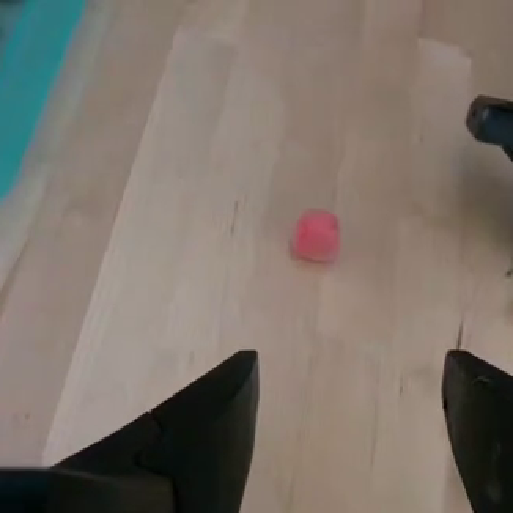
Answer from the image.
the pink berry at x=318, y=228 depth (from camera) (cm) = 32
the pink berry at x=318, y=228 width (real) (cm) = 3
